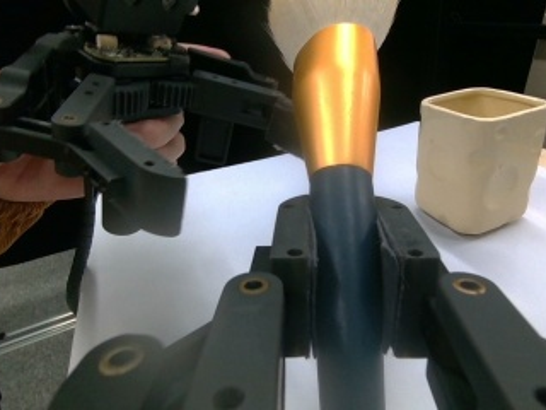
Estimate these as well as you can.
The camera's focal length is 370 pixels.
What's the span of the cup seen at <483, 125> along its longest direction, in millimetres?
Approximately 136 mm.
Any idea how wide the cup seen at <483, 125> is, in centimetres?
It measures about 9.7 cm.
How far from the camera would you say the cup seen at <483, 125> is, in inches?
Estimated at 10.8 in.
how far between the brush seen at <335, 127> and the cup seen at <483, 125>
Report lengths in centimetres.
Somewhere around 22.6 cm.
